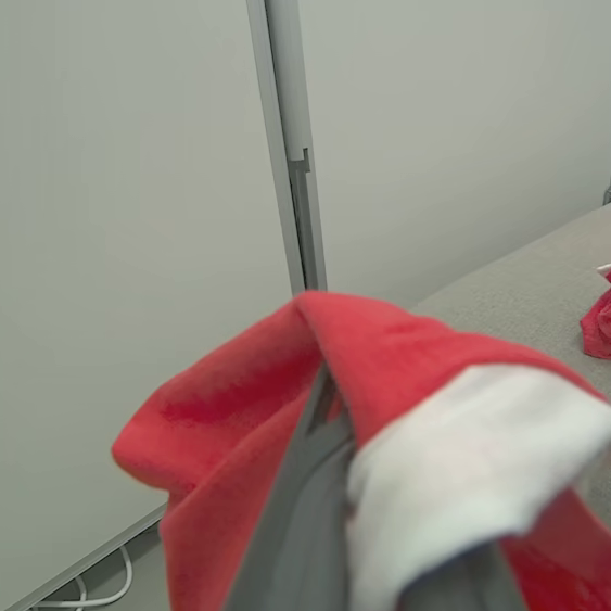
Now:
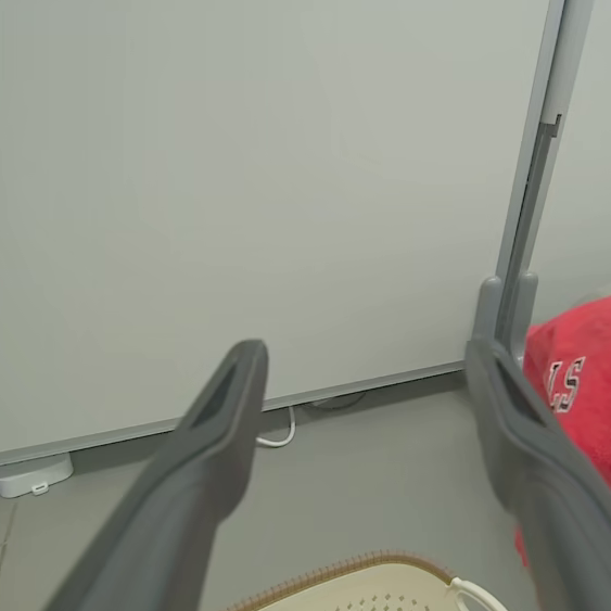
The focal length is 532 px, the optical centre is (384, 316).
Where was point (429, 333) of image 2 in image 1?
hidden
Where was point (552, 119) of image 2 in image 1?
[300, 155]
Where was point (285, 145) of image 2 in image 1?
out of view
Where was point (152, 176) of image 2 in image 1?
out of view
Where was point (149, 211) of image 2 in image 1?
out of view
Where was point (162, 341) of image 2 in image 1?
out of view
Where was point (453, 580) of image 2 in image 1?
out of view
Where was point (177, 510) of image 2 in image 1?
on the gripper
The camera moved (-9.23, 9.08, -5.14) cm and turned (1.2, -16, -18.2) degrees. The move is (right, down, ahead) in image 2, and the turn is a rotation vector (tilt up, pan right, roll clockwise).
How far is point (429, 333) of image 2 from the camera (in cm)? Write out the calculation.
Same point in image 1: hidden, so can't triangulate
Depth by eye ~ 88.7 cm
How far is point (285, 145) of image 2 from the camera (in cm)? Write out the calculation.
Same point in image 1: out of view, so can't triangulate
Depth by eye ~ 64.7 cm
